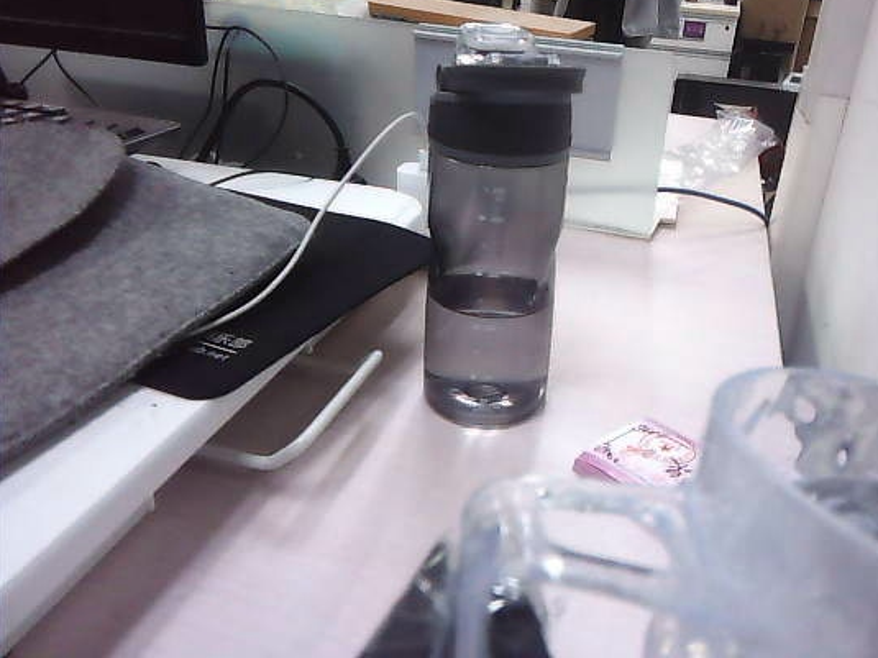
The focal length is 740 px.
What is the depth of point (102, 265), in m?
0.371
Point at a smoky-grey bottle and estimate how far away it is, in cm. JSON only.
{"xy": [494, 246], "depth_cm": 36.2}
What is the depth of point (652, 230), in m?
0.678
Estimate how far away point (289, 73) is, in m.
0.683
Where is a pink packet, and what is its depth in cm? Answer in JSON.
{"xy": [639, 450], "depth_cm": 38.0}
